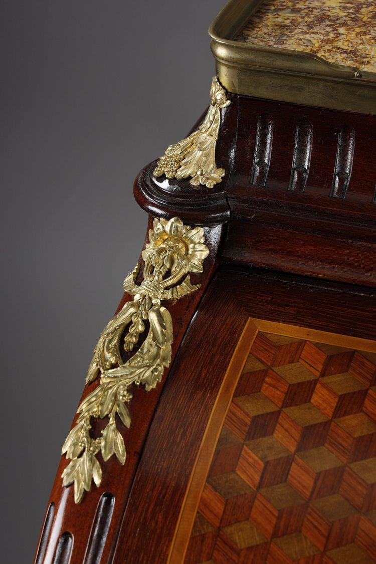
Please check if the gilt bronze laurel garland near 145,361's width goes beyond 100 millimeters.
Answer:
No.
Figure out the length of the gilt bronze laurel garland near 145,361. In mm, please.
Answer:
185
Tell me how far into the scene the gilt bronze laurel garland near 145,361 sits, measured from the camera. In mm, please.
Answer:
660
